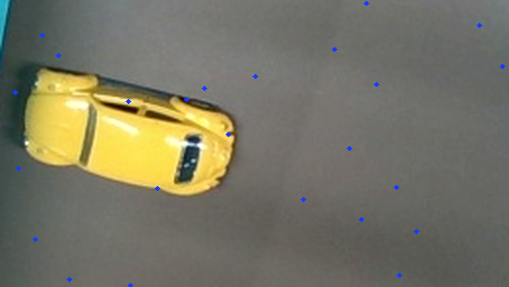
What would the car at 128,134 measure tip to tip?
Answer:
10.8 centimeters
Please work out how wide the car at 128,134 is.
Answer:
5.0 centimeters
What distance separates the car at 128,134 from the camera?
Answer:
36.3 centimeters
